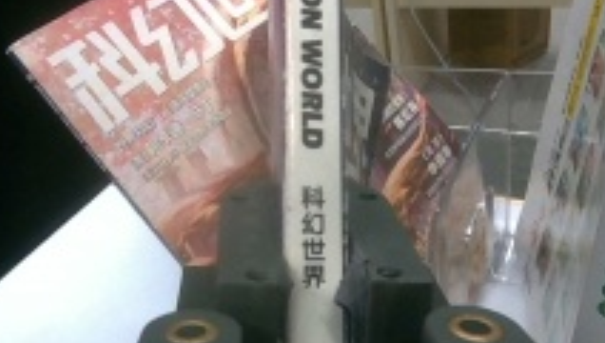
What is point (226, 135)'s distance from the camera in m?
0.29

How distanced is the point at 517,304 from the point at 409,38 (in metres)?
1.51

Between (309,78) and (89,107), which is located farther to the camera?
(89,107)

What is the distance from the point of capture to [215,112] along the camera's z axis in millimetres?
295

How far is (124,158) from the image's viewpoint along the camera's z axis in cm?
26.4

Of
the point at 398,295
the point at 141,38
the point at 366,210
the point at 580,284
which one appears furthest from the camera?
the point at 141,38

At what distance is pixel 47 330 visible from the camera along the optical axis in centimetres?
42.8

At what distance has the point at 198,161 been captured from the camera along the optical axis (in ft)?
0.93

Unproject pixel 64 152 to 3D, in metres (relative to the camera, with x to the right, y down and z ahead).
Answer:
(-0.512, -0.040, 1.291)

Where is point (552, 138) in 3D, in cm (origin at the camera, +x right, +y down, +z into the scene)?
(12.9, -1.7, 33.7)

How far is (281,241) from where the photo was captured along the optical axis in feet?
0.30

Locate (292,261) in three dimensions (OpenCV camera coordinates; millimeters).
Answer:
(-2, 13, 89)

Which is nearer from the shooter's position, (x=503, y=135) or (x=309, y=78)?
(x=309, y=78)

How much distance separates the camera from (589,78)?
29.0cm

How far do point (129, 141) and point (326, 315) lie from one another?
20.0 cm

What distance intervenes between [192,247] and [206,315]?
202mm

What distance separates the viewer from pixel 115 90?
10.62 inches

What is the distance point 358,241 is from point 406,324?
0.01m

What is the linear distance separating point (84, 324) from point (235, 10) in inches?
9.84

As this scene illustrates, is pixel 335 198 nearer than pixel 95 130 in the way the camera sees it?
Yes

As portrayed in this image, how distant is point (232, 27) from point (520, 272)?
0.23m

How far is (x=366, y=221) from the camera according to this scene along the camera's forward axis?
0.10m

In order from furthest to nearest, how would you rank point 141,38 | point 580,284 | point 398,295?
1. point 141,38
2. point 580,284
3. point 398,295
